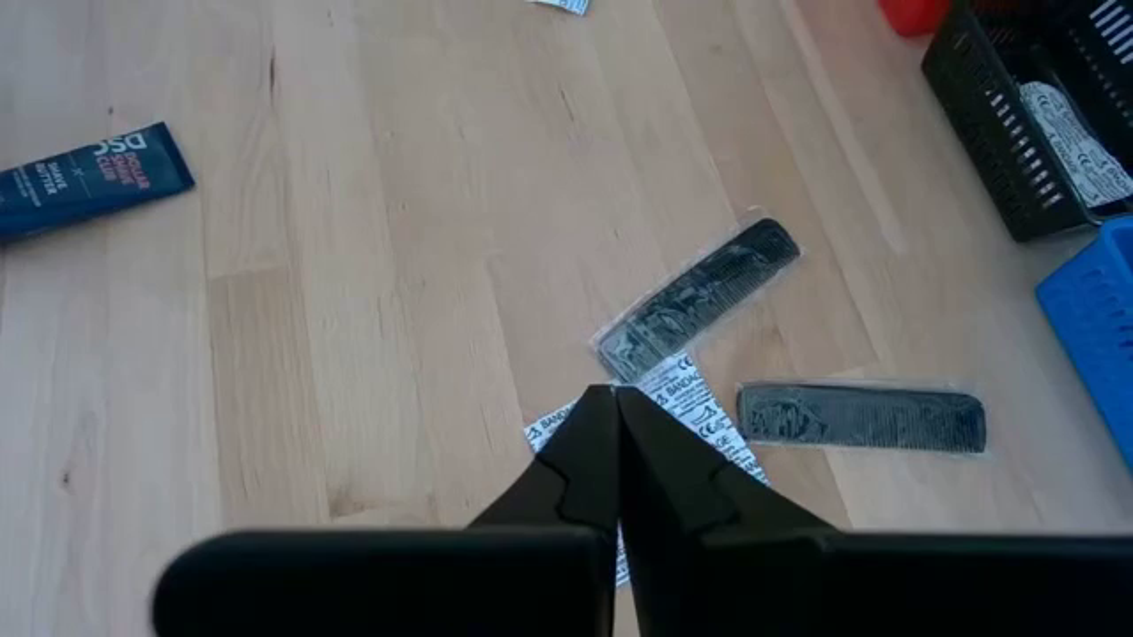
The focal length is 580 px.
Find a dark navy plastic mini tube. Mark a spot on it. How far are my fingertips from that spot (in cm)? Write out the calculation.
Where the fingertips would meet: at (618, 413), depth ≈ 10.9 cm
Dark navy plastic mini tube: at (124, 170), depth ≈ 29.5 cm
Ahead = object depth - fingertip depth = 29.5 - 10.9 = 18.6 cm
Right of the fingertips ≈ -23.7 cm
Down from the fingertips ≈ -9.3 cm
Total distance = sqrt(ahead^2 + right^2 + down^2) = sqrt(18.6^2 + (-23.7)^2 + (-9.3)^2) = 31.5 cm
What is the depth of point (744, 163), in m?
0.332
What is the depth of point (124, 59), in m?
0.329
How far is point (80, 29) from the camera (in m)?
0.334
